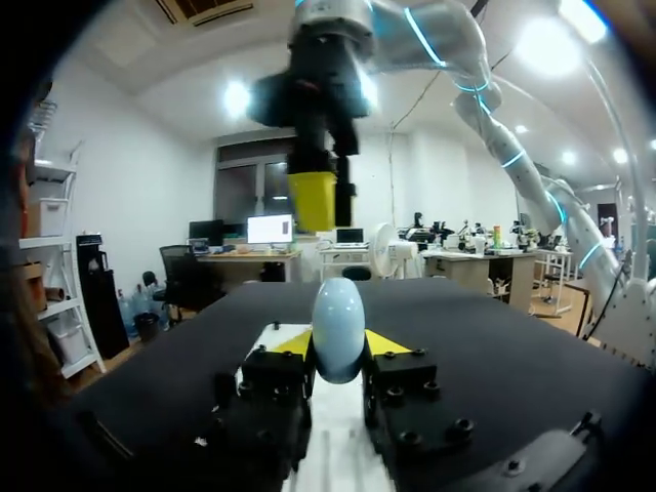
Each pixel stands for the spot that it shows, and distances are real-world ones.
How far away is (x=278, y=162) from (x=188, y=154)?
4.654ft

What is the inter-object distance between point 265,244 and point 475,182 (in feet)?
9.72

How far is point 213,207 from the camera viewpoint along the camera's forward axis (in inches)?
115.21

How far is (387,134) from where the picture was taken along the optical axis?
2.70 m

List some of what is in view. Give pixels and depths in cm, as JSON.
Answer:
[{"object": "earbud case", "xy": [338, 330], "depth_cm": 8.3}]

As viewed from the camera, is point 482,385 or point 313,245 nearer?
point 482,385

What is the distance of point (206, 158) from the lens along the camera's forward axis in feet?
9.11

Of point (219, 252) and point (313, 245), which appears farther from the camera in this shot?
point (313, 245)

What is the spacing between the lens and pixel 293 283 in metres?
0.69

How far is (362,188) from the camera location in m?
2.75

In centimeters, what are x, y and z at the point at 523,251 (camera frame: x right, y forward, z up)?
(151.1, 127.2, -0.9)

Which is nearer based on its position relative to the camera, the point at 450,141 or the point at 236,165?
the point at 450,141

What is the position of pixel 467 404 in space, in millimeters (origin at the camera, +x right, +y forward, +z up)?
(118, 131, -139)

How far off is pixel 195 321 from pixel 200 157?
338.1cm

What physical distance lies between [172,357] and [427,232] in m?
1.73

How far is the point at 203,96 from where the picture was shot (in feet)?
5.33

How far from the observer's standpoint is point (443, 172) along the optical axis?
8.487ft

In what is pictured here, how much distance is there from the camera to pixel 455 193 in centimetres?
259.9
